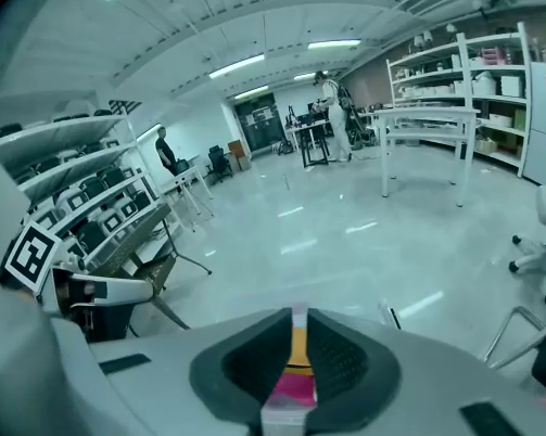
(1) For this image, determine the depth of the surface at (x=324, y=229).
Solution: 1.27 m or so.
(2) What distance separates the surface at (x=297, y=255) from the camera?
Solution: It's 1.13 m away.
(3) Which is nearer to the camera, would you say: the surface at (x=224, y=206) or the surface at (x=411, y=216)?
Solution: The surface at (x=411, y=216), by the look of it.
(4) I want to know how far the surface at (x=324, y=229) is from the surface at (x=411, y=216).
Solution: Straight line: 0.72 m.
(5) Is the surface at (x=279, y=227) further away from the camera than the surface at (x=249, y=258)?
Solution: Yes.
(6) how far away is the surface at (x=275, y=239) from the camera in this shot
Solution: That's 1.42 m.
